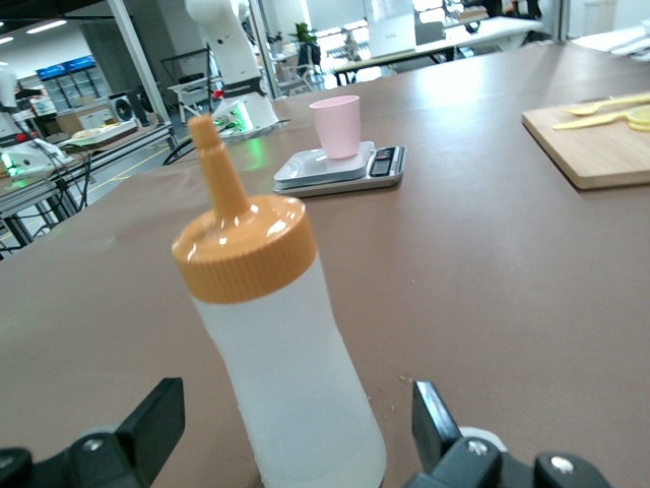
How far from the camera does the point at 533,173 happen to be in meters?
0.51

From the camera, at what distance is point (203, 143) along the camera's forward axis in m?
0.14

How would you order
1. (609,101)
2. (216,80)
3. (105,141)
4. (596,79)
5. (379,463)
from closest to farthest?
(379,463), (609,101), (596,79), (216,80), (105,141)

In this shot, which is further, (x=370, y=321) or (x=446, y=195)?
(x=446, y=195)

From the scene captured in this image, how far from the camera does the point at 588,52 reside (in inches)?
45.98

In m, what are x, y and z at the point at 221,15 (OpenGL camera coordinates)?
(-0.269, 0.585, -0.991)

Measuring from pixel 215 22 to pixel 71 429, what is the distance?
100.7 cm

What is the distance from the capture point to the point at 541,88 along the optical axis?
2.953 feet

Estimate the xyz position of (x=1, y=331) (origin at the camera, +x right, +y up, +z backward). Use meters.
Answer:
(-0.376, -0.100, -0.450)

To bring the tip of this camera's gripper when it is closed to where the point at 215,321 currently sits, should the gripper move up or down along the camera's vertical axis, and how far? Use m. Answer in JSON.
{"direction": "up", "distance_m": 0.032}

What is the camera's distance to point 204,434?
0.860ft

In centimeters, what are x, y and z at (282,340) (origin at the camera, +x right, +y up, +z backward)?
(-1.7, -3.5, -14.7)

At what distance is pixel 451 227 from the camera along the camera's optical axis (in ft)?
1.42

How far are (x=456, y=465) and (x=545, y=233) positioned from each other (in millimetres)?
343

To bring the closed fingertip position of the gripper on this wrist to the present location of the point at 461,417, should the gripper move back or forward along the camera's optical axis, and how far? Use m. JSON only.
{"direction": "forward", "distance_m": 0.069}

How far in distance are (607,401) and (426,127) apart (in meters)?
0.69

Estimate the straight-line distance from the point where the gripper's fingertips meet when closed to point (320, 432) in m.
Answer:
0.03

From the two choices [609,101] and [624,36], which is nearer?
[609,101]

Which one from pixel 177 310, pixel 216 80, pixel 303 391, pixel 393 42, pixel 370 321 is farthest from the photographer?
pixel 393 42

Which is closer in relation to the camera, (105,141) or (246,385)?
(246,385)

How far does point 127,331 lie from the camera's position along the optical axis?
0.39m

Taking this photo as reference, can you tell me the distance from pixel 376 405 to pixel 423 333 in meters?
0.07

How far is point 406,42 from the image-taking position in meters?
2.69

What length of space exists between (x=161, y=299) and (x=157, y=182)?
554 mm

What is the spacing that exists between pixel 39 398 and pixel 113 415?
0.09 meters

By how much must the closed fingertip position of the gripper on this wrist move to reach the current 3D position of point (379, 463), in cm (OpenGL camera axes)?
(3.9, -5.6, -4.5)

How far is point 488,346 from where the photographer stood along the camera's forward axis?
0.903 feet
